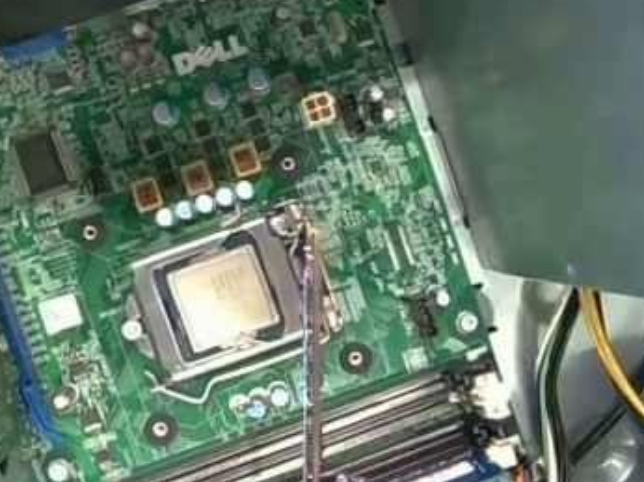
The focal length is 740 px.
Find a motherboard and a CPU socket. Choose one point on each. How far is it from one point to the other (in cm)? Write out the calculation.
Motherboard: pixel (19, 257), depth ≈ 26.3 cm
CPU socket: pixel (218, 300), depth ≈ 26.2 cm
Gap in the image plane ≈ 7.3 cm
Depth gap = 26.3 - 26.2 = 0.1 cm
Straight-line distance = √(gap in the image plane² + depth gap²) = √(7.3² + 0.1²) = 7.3 cm
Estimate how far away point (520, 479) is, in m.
0.262
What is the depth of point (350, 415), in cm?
26.7
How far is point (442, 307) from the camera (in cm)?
27.2
